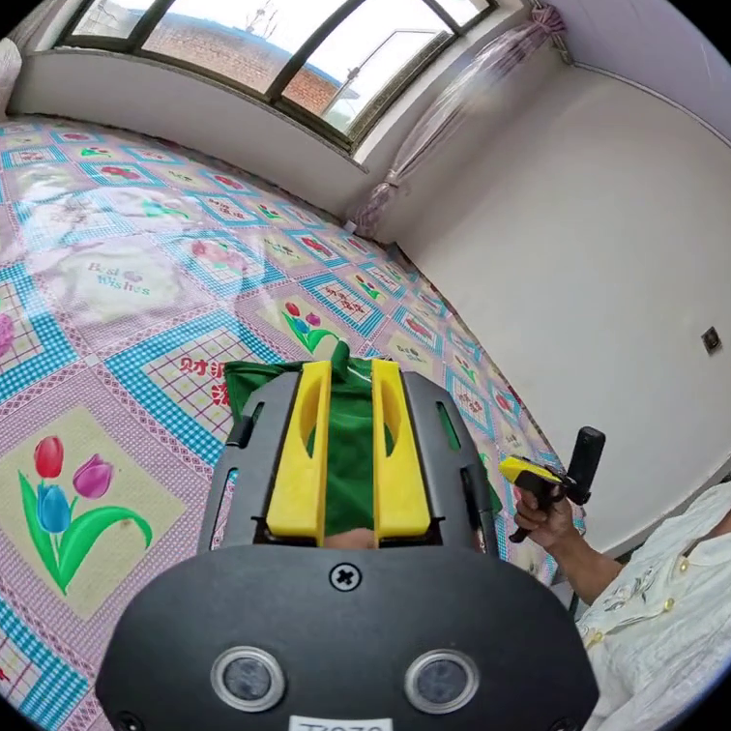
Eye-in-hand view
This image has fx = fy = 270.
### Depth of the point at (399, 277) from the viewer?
1.57 m

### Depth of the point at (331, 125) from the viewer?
1.35 m

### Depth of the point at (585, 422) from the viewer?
1.10 m

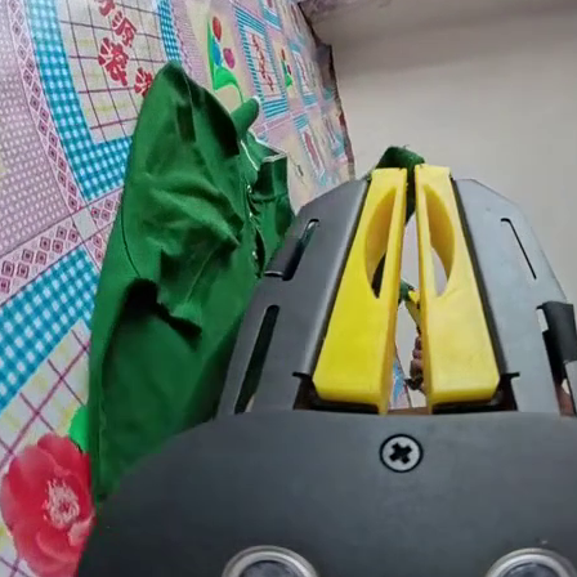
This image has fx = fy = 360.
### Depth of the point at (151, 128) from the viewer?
0.34 m

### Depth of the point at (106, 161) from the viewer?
0.29 m

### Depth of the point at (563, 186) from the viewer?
1.34 m

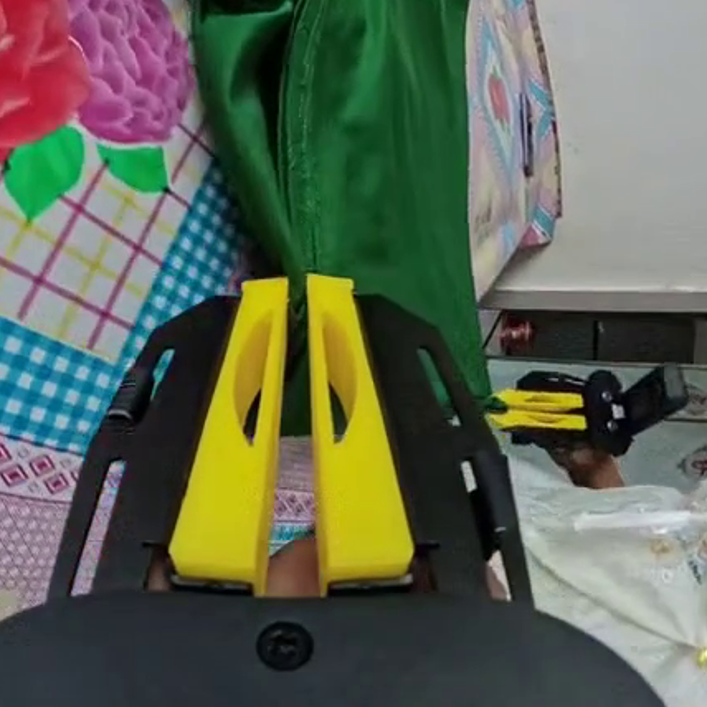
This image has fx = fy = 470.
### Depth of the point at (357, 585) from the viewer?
0.07 m

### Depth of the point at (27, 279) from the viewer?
0.13 m

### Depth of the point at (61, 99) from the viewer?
0.13 m

